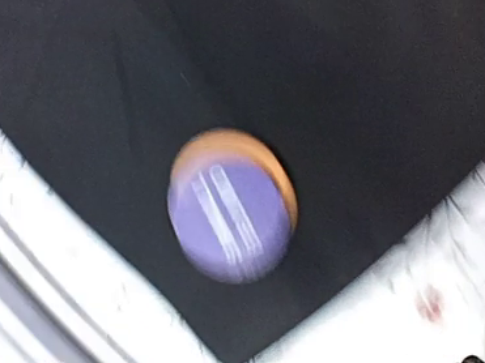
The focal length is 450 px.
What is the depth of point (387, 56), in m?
0.170
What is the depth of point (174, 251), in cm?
19.1
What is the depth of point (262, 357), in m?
0.196
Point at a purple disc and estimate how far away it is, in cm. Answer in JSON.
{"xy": [229, 213], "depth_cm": 18.1}
